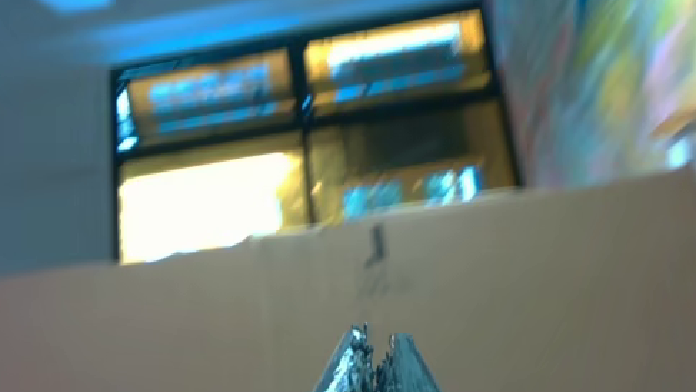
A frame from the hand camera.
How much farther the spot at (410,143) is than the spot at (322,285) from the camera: 2110 mm.
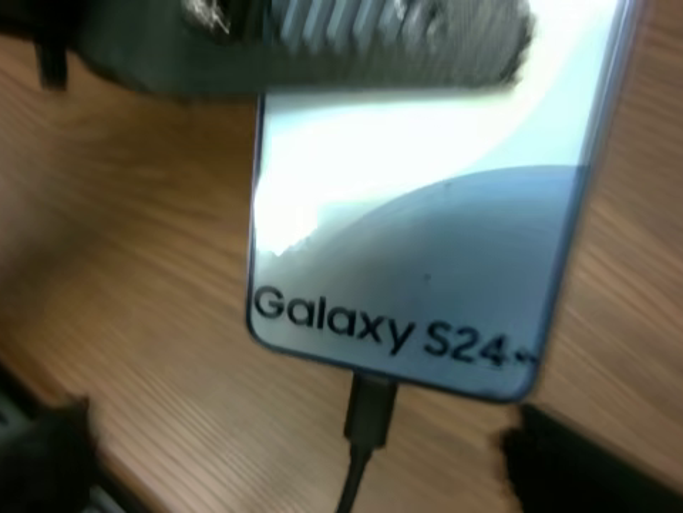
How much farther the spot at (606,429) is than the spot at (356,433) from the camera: 173 mm.
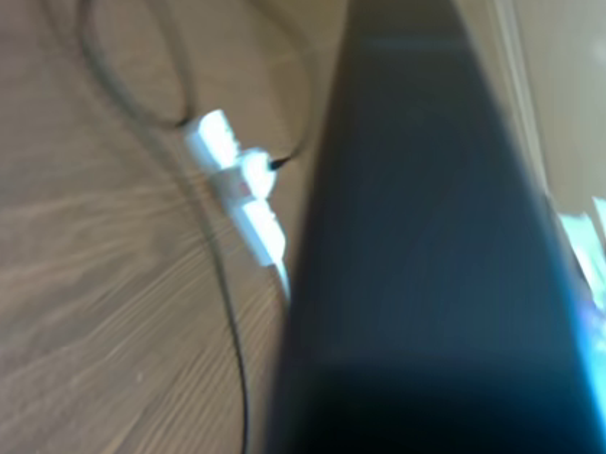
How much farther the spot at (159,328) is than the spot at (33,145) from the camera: 67 mm.
